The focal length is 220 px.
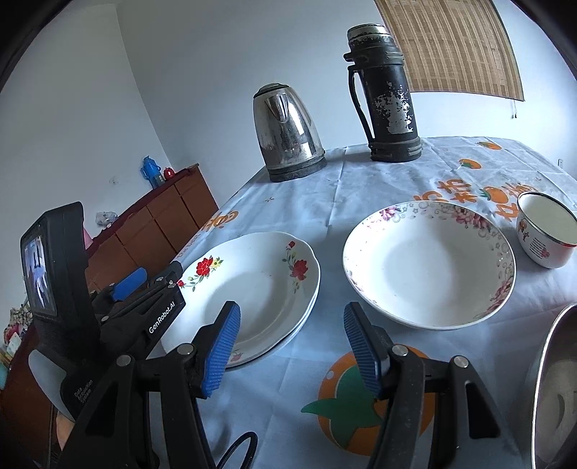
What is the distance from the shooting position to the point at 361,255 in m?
0.218

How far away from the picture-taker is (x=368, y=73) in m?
0.356

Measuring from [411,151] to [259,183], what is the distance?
1.317ft

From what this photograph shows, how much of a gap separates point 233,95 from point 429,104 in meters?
1.630

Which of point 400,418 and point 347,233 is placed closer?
point 400,418

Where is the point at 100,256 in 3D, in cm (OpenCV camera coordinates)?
(-143.4, 14.1, 122.8)

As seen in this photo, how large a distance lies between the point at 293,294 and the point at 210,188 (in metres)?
2.469

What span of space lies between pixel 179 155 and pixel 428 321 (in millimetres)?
2715

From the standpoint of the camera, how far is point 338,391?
128 millimetres

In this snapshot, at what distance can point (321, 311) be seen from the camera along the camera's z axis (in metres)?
0.196

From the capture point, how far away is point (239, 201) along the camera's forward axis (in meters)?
0.524

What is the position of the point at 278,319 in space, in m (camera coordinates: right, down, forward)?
(-0.009, 0.077, 0.192)

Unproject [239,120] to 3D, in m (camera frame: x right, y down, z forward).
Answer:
(-0.452, -1.053, 1.815)

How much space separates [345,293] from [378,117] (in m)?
0.403

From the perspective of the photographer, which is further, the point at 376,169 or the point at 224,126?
the point at 224,126

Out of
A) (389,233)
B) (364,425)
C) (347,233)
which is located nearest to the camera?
(364,425)

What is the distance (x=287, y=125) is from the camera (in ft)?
1.574

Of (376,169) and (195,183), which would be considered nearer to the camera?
(376,169)

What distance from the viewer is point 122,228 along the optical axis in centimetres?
143.2

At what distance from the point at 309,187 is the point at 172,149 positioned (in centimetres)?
245.2

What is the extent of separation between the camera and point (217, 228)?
1.409ft

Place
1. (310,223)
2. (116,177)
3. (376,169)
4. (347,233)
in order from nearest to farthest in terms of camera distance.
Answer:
(347,233), (310,223), (376,169), (116,177)

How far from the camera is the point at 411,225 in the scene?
237mm
